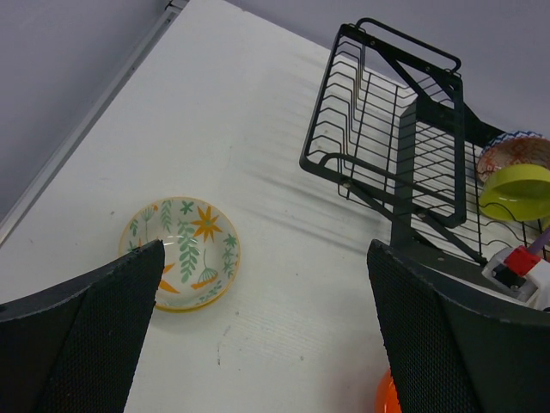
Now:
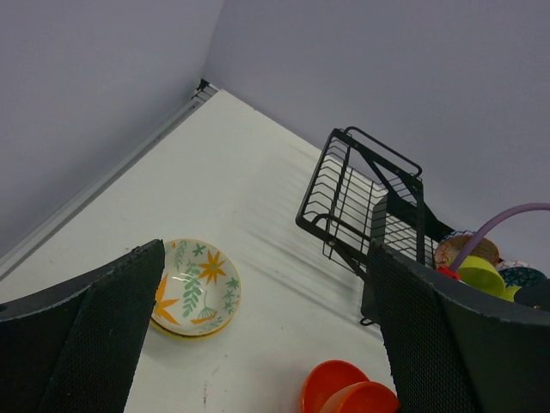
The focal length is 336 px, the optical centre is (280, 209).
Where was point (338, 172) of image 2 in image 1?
[351, 78]
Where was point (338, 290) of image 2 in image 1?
[360, 223]
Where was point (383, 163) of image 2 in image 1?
[409, 60]
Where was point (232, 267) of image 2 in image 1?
[227, 221]
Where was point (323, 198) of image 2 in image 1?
[338, 113]
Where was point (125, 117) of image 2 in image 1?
[81, 52]
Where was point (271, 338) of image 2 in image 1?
[285, 288]
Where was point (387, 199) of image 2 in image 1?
[416, 106]
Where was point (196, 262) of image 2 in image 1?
[187, 221]
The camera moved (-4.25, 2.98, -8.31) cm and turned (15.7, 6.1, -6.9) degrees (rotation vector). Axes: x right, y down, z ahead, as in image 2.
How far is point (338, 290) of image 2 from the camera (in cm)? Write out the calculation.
Same point in image 1: (360, 223)
Lens distortion: small
Corrected for the turn = (360, 223) rotated by (-15.7, -6.1, 6.9) degrees = (318, 325)
Disparity in y = 325 - 290 = 35 px
Pixels from centre = 325 - 209 = 116 px
Depth = (focal length × move down - pixels from centre × move ahead) / disparity = (336 × 2.98 - 116 × (-8.31)) / 35 = (1001.28 - (-963.96)) / 35 = 1965.24 / 35 = 56.1 cm
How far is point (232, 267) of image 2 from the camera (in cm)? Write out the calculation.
Same point in image 1: (227, 221)
Lens distortion: small
Corrected for the turn = (227, 221) rotated by (-15.7, -6.1, 6.9) degrees = (179, 308)
Disparity in x = 179 - 232 = -53 px
Pixels from centre = 179 - 280 = -101 px
Depth = (focal length × move right - pixels from centre × move ahead) / disparity = (336 × (-4.25) - (-101) × (-8.31)) / (-53) = (-1428 - 839.31) / (-53) = -2267.31 / (-53) = 42.8 cm
